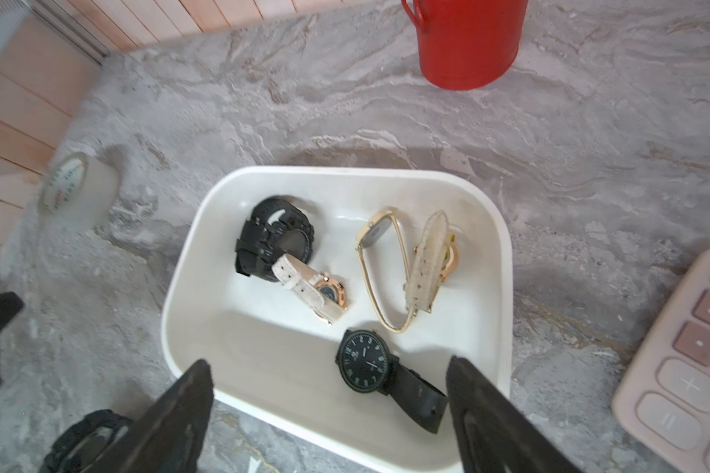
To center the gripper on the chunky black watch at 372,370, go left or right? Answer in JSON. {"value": "right"}
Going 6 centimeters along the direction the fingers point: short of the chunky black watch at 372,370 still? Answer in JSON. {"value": true}
